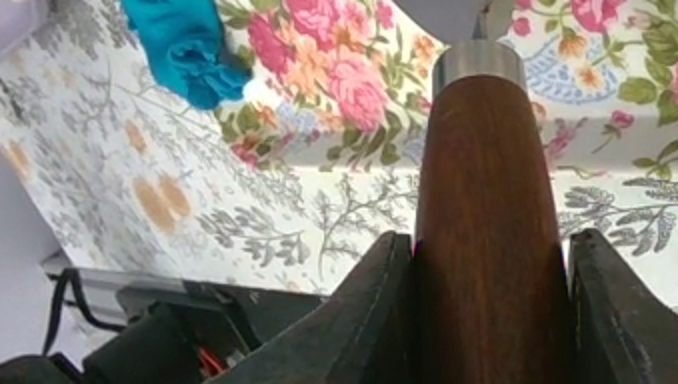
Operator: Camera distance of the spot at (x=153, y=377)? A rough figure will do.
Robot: 581 mm
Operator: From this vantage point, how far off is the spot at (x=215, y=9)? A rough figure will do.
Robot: 348 mm
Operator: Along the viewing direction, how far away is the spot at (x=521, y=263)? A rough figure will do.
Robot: 126 mm
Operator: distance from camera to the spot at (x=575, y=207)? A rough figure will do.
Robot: 263 mm
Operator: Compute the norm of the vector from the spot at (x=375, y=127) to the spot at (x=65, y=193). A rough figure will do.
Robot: 428 mm
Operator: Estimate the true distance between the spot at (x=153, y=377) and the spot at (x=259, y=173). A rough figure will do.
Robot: 217 mm
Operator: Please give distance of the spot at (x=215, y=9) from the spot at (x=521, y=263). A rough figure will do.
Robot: 248 mm
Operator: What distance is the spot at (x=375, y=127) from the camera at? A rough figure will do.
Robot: 318 mm
